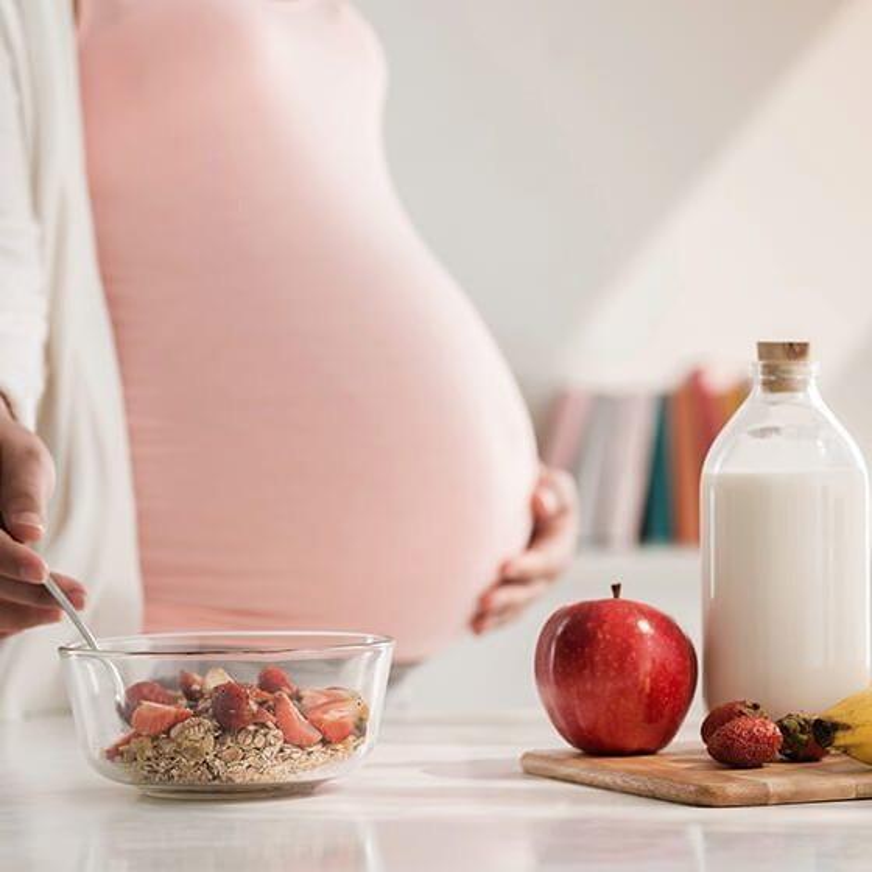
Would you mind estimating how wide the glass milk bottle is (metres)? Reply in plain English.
I'd put it at 0.08 m.

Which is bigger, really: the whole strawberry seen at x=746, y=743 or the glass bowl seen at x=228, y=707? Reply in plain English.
The glass bowl, I'd say.

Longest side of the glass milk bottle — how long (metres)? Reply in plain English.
Maybe 0.19 m.

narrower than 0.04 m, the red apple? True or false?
false

